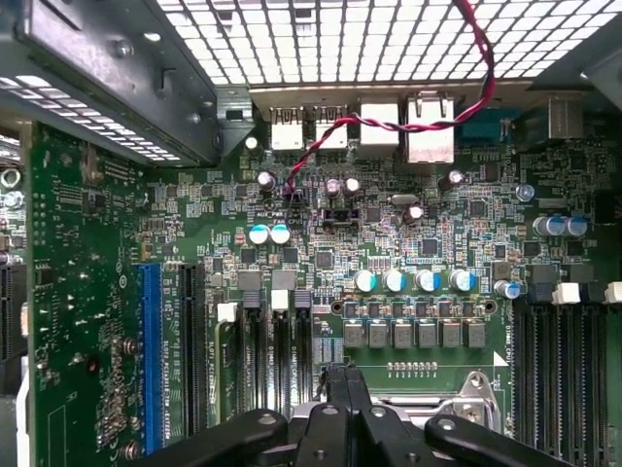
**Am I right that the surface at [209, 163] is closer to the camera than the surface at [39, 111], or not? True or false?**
false

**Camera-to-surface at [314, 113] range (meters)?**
0.157 m

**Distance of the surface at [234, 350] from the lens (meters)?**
0.160 m

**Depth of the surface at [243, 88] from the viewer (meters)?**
0.136 m

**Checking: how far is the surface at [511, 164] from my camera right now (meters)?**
0.167 m

